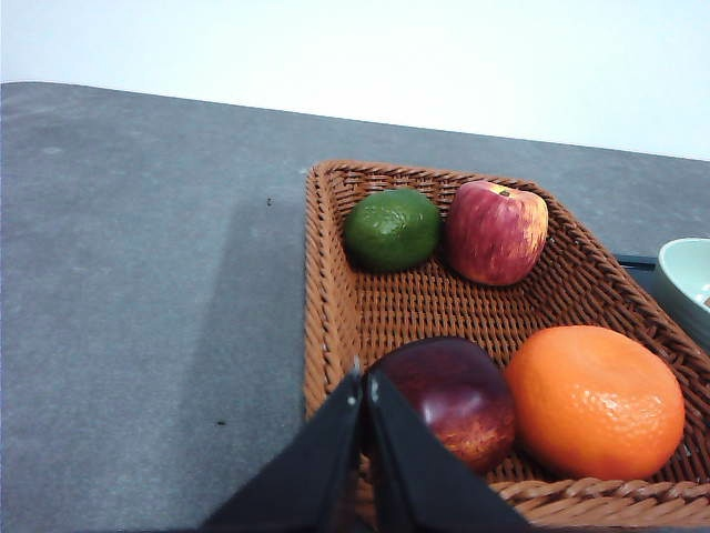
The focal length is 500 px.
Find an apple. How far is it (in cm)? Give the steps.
Location: (496, 222)
Opposite edges: (446, 223), (543, 246)
Span in the image = √((543 − 446)² + (246 − 223)²) = 100 px
Actual span ≈ 6.8 cm
Depth = focal length × actual span / span in the image = 500 × 6.8 / 100 = 34.0 cm
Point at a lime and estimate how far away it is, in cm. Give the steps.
Location: (393, 227)
Opposite edges: (345, 238), (440, 222)
Span in the image = √((440 − 345)² + (238 − 222)²) = 96 px
Actual span ≈ 7.1 cm
Depth = focal length × actual span / span in the image = 500 × 7.1 / 96 = 37.0 cm
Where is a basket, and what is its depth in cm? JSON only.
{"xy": [363, 313], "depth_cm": 32.5}
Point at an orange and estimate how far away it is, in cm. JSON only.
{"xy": [600, 411], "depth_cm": 20.7}
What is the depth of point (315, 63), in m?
0.666
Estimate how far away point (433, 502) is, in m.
0.074
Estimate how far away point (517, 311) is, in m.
0.354
